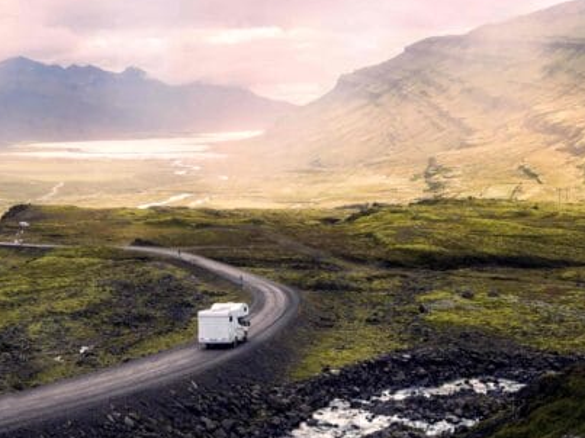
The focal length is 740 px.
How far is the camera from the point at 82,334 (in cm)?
7362

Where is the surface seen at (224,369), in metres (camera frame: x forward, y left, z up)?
(62.91, 6.02, -13.04)

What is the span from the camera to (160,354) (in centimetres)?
6613

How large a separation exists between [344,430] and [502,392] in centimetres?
1825

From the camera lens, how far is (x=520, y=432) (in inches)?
1610

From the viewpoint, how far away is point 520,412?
144ft

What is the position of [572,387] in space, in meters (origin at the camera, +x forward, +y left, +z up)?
(43.42, -15.78, -9.78)

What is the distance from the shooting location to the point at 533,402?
4381 centimetres

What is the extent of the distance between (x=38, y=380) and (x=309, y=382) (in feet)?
79.1

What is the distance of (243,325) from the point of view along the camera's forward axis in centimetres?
7187

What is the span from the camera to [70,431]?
44.5 meters

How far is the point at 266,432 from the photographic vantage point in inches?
2206

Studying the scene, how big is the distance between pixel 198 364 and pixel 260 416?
7.70m

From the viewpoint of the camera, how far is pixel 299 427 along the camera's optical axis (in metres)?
58.5

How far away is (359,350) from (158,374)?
26850 millimetres

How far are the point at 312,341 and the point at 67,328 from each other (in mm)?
25924

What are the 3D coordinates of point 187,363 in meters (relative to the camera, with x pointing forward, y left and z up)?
(63.12, 9.19, -12.62)

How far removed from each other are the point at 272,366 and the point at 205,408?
13.9 m
